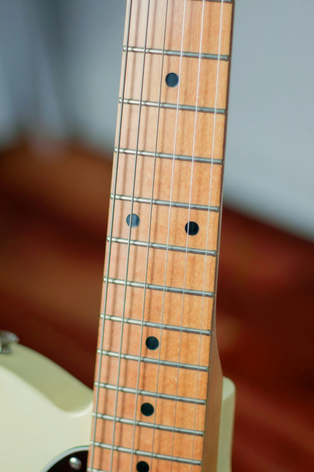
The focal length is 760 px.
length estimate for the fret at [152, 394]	54mm
